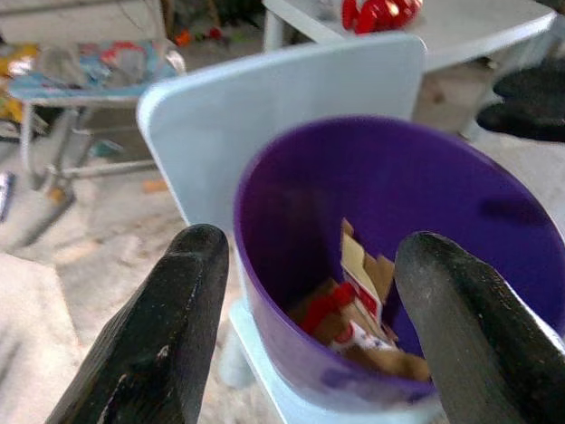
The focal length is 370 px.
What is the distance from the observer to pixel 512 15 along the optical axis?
98.9 centimetres

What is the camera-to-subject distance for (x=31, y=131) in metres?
0.931

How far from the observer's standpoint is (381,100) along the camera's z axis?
1.600 feet

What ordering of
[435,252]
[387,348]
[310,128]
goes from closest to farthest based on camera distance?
[435,252]
[310,128]
[387,348]

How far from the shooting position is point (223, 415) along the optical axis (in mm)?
719

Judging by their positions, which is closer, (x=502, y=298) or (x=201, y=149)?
(x=502, y=298)

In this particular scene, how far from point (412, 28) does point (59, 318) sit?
107.1 centimetres

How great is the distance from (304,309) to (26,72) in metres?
0.913

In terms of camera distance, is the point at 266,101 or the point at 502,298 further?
the point at 266,101

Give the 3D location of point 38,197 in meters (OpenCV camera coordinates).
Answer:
(-0.702, -0.040, 1.069)

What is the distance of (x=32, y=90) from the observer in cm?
85.1

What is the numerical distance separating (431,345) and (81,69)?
4.532 feet

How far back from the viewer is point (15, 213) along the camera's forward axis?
40.32 inches

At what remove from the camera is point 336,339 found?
21.41 inches

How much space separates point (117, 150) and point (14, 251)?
425mm

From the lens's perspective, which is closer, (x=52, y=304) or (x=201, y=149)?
(x=201, y=149)

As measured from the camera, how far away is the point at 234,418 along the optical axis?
2.355ft

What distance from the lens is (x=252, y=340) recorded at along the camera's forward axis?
21.59 inches

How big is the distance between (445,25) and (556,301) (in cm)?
83.8

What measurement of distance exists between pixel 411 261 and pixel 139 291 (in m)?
0.067

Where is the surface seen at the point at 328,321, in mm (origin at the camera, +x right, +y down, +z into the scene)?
(70, 166, 561)

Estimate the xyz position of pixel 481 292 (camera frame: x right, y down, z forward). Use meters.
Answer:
(0.037, 0.015, 0.068)

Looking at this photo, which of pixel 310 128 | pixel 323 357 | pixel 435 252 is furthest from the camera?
pixel 310 128
